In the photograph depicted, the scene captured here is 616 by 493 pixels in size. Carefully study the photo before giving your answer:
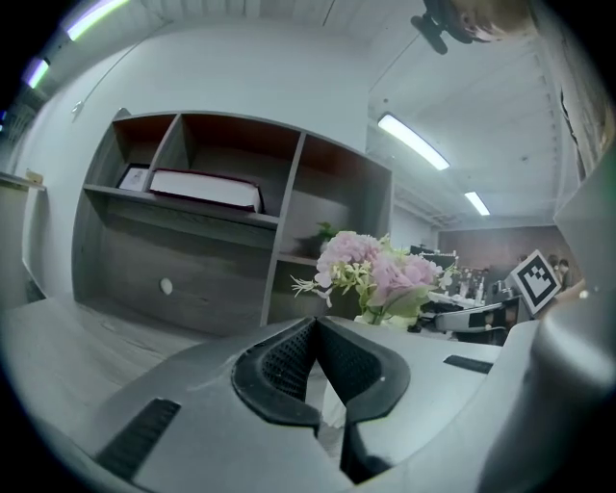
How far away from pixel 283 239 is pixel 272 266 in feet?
0.478

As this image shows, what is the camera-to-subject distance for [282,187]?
399 mm

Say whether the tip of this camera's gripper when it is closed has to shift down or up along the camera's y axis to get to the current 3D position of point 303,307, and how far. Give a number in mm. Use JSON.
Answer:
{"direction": "down", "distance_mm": 132}

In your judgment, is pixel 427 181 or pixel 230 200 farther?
pixel 427 181

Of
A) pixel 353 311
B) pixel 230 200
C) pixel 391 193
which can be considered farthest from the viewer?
pixel 353 311

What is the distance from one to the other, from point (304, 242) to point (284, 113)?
42.9 centimetres

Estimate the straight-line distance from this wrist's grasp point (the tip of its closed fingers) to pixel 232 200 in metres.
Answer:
0.227

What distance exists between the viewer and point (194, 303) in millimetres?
331

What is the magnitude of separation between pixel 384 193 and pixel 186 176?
0.468m

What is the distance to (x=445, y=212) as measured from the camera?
2.493 meters

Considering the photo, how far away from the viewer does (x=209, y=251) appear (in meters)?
0.346

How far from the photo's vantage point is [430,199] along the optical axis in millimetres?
2455

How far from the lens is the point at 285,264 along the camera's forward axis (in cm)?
40.5

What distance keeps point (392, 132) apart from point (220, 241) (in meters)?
1.938

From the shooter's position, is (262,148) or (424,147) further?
(424,147)

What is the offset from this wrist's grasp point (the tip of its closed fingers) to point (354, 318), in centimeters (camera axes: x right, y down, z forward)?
(12.1, 16.0, 28.4)

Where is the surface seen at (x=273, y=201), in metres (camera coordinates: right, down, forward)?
(-0.105, -0.126, 0.393)

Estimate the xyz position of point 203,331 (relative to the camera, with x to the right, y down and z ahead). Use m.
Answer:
(-0.317, 0.253, 0.335)

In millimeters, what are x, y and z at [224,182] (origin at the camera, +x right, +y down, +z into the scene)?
(-151, -112, 221)

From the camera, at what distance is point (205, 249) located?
343 mm

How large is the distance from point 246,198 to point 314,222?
230 millimetres

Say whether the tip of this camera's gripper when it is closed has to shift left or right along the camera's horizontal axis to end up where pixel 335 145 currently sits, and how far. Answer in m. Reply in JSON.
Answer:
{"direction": "right", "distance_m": 0.051}

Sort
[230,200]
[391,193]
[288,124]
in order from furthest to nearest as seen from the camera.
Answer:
1. [391,193]
2. [288,124]
3. [230,200]

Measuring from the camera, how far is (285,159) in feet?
1.297

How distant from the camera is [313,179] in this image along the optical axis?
0.428 m

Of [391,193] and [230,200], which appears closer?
[230,200]

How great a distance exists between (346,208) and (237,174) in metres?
0.350
